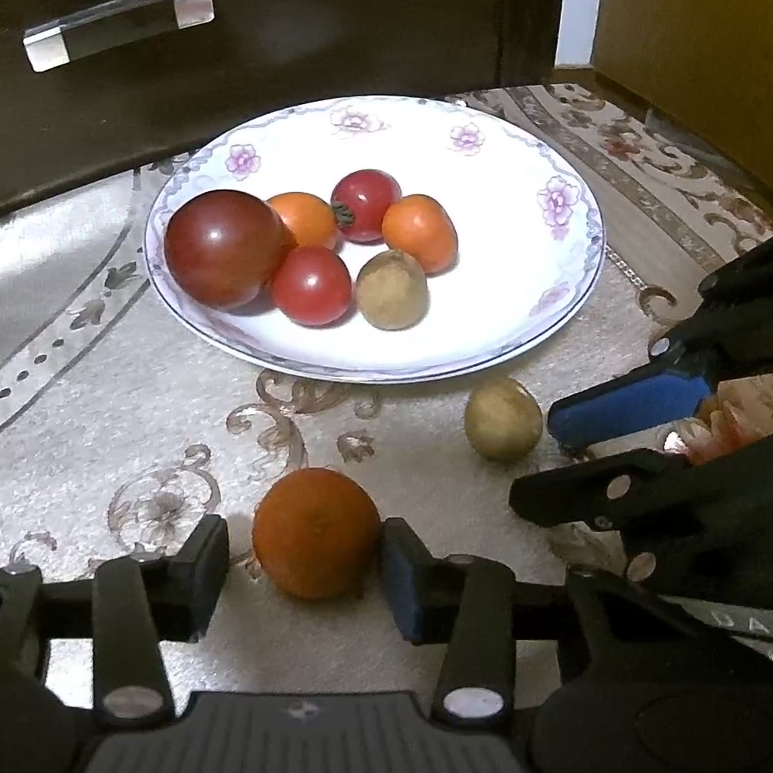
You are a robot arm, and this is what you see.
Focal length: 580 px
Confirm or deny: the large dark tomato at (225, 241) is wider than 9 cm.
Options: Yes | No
No
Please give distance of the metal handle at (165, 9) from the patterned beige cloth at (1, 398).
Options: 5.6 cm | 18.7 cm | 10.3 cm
18.7 cm
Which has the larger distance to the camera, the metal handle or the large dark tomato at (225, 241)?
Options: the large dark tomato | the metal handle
the metal handle
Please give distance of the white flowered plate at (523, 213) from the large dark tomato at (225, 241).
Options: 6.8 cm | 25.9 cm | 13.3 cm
13.3 cm
